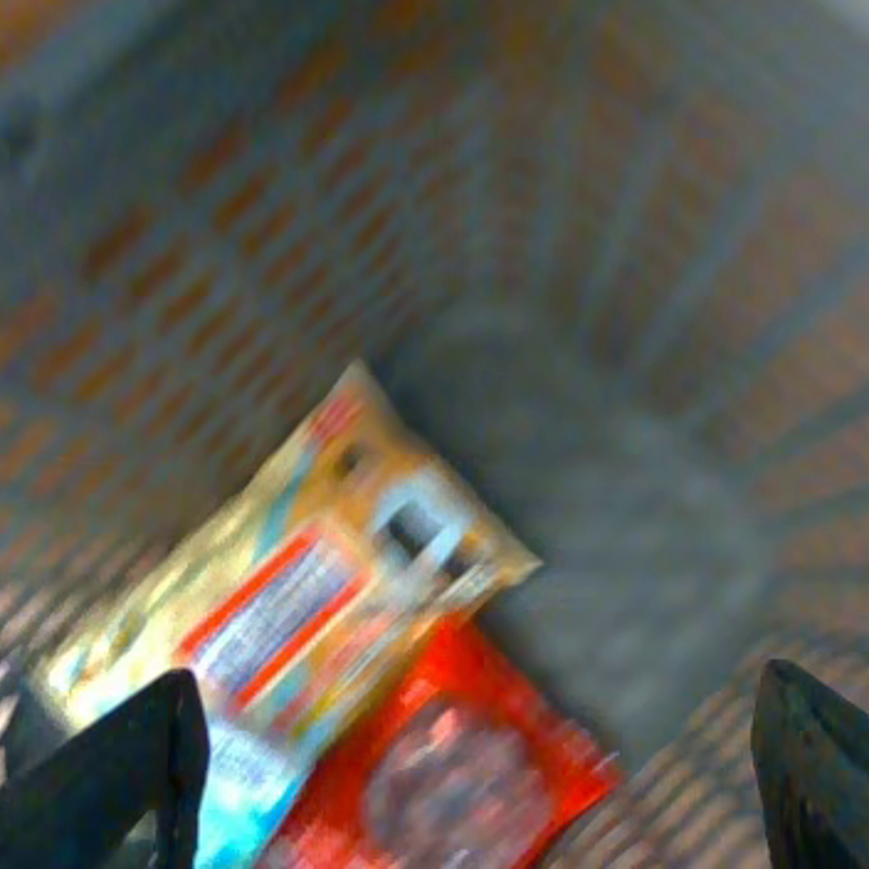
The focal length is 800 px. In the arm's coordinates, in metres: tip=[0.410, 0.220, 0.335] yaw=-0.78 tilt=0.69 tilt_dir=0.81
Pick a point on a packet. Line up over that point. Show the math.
Packet: at (453, 783)
Where the gripper would land: (495, 643)
Gap right in the image ≈ -0.019 m
Gap up in the image ≈ -0.058 m
Image right, in the arm's axes = (cos(yaw), sin(yaw)) = (cos(-0.78), sin(-0.78)) = (0.711, -0.703)
Image up, in the arm's axes = (-sin(yaw), cos(yaw)) = (0.703, 0.711)
Move = gap right * image right + gap up * image up = -0.019 * (0.711, -0.703) + (-0.058) * (0.703, 0.711) = (-0.054, -0.028) m
Target = tip + move = (0.410, 0.220) + (-0.054, -0.028) = (0.356, 0.192) m
Distance to move = sqrt((-0.054)^2 + (-0.028)^2) = 0.061 m
Already lined up (within 0.02 m)? 0.061 >= 0.02, so no
